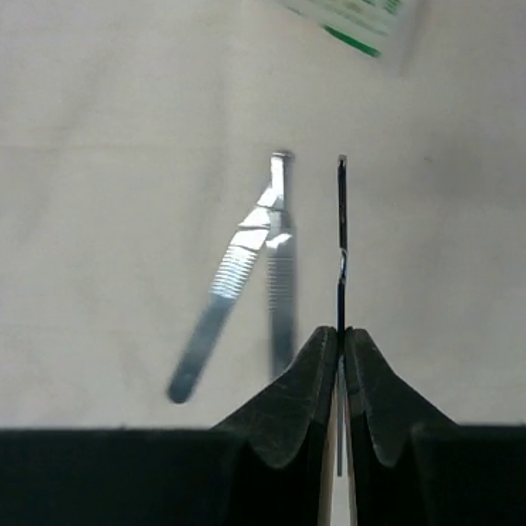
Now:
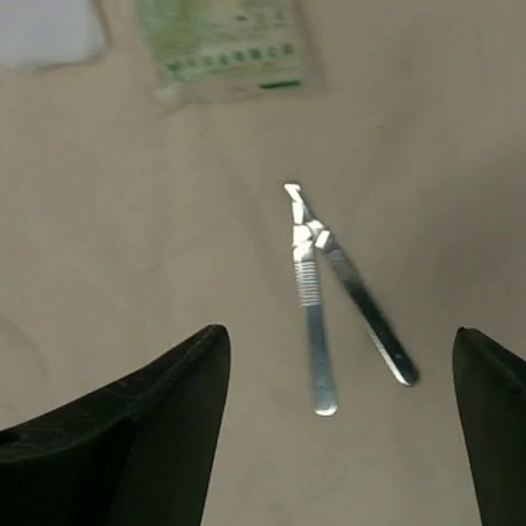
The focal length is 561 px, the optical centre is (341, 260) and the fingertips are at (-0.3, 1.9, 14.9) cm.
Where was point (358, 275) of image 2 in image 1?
[290, 294]
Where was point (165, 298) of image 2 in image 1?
[45, 196]
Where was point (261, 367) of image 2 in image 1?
[128, 327]
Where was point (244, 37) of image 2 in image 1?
out of view
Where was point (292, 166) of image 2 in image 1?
[297, 136]
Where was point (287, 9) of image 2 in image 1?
out of view
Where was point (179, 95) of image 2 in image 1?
out of view
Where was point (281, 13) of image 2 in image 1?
out of view
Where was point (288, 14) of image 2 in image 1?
out of view
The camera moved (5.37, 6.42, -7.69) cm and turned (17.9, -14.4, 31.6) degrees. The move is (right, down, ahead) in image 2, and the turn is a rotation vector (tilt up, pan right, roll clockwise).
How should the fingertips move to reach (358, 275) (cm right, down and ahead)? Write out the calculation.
In image 1: (290, 294)
Lens distortion: small
Without the rotation = (290, 294) rotated by (-17.9, 14.4, -31.6) degrees = (506, 457)
Disparity in y = 457 - 275 = 182 px
Pixels from centre = 457 - 260 = 197 px
Depth = (focal length * move down - pixels from centre * move ahead) / disparity = (561 * 6.42 - 197 * (-7.69)) / 182 = (3601.62 - (-1514.93)) / 182 = 5116.55 / 182 = 28.1 cm
Right of the camera = (x - centre x) * depth / focal length = (358 - 341) * 28.1 / 561 = 0.9 cm
Down from the camera = (y - centre y) * depth / focal length = (275 - 260) * 28.1 / 561 = 0.8 cm
From the fingertips = (right, down, depth) - fingertips = (0.9, 0.8, 28.1) - (-0.3, 1.9, 14.9) = (1.2, -1.1, 13.2) cm
If I closed now, would that point be between the fingertips? no
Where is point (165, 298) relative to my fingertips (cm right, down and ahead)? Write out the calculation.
In image 1: (45, 196)
Lens distortion: small
Without the rotation = (45, 196) rotated by (-17.9, 14.4, -31.6) degrees = (248, 486)
Disparity in y = 486 - 298 = 188 px
Pixels from centre = 486 - 260 = 226 px
Depth = (focal length * move down - pixels from centre * move ahead) / disparity = (561 * 6.42 - 226 * (-7.69)) / 188 = (3601.62 - (-1737.94)) / 188 = 5339.56 / 188 = 28.4 cm
Right of the camera = (x - centre x) * depth / focal length = (165 - 341) * 28.4 / 561 = -8.9 cm
Down from the camera = (y - centre y) * depth / focal length = (298 - 260) * 28.4 / 561 = 1.9 cm
From the fingertips = (right, down, depth) - fingertips = (-8.9, 1.9, 28.4) - (-0.3, 1.9, 14.9) = (-8.6, 0.0, 13.5) cm
If I closed now, would that point be between the fingertips? no
